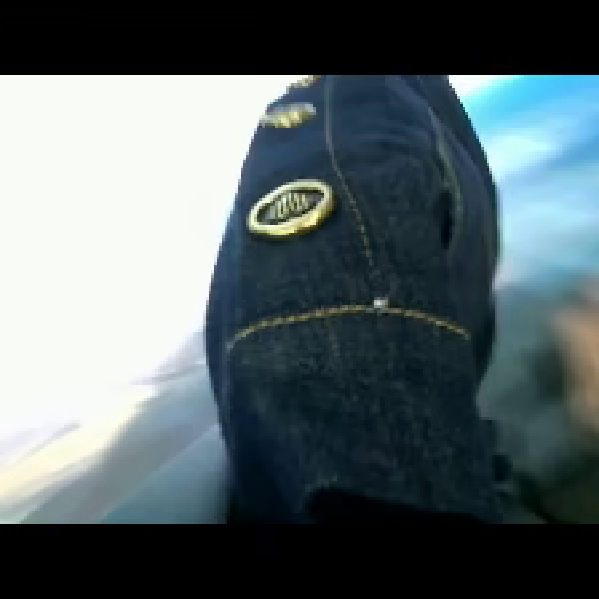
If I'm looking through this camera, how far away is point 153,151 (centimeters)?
64.3
